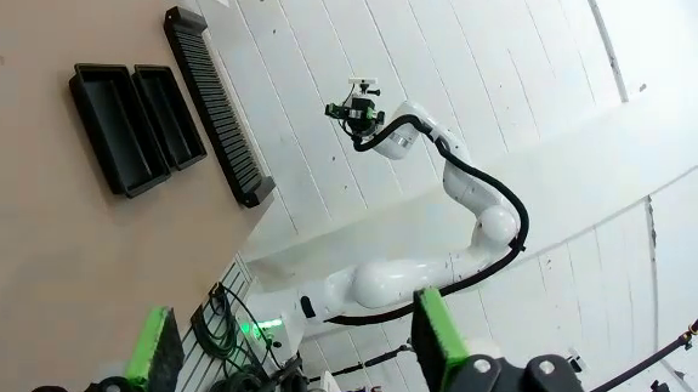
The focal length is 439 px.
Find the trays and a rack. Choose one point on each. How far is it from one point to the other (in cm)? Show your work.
Trays: at (138, 124), depth ≈ 63.9 cm
Rack: at (216, 103), depth ≈ 100.0 cm
Difference in the image plane ≈ 9.7 cm
Depth difference = 100.0 - 63.9 = 36.1 cm
Total distance = sqrt(difference in the image plane^2 + depth difference^2) = sqrt(9.7^2 + 36.1^2) = 37.4 cm
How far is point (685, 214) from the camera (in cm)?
199.3
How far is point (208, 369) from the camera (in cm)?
82.6
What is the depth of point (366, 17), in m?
2.053
